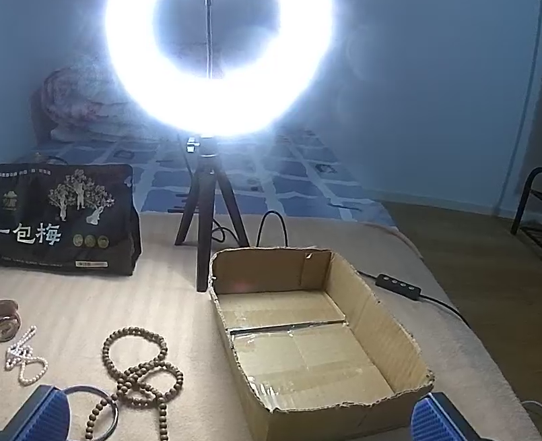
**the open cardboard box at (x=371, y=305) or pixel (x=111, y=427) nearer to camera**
That's pixel (x=111, y=427).

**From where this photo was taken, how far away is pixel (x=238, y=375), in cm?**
Approximately 33.8 cm.

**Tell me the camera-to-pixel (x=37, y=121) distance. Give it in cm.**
I'd say 118.4 cm.

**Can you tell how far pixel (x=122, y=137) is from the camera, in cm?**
Depth: 126.0 cm.

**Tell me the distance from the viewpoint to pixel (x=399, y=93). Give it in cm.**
Looks like 181.7 cm.

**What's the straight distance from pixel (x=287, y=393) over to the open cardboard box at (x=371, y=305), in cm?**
14.6 cm or so.

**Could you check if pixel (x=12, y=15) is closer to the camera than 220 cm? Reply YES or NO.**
YES.

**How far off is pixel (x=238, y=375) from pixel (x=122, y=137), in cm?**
I'd say 110.2 cm.

